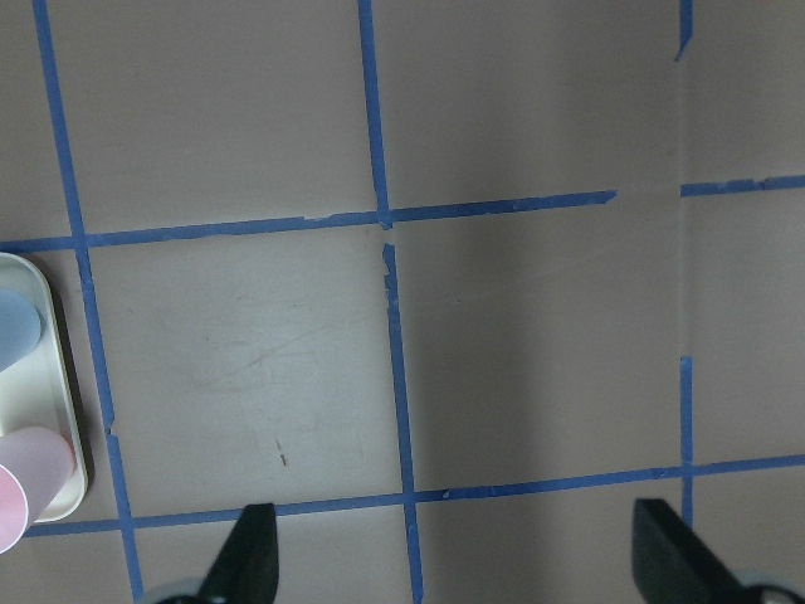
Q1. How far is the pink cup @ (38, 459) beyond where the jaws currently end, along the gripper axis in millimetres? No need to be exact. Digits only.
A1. 263

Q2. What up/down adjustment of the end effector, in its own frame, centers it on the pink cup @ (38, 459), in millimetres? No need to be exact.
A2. 89 down

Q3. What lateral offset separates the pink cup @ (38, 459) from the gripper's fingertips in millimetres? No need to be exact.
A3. 289 left

